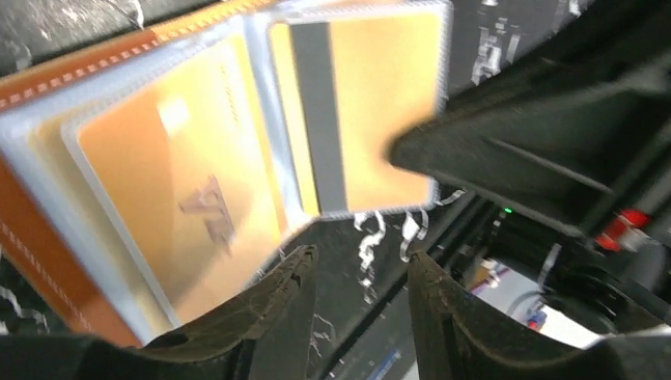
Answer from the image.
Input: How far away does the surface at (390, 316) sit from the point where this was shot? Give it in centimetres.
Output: 33.1 centimetres.
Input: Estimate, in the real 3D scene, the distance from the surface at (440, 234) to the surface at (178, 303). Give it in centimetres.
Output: 22.5 centimetres.
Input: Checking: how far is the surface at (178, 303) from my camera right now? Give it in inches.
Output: 5.8 inches.
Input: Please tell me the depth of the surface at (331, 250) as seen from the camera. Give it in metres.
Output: 0.238 metres.
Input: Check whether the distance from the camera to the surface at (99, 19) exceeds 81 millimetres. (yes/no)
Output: Yes.
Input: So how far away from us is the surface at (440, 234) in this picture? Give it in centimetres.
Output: 33.2 centimetres.
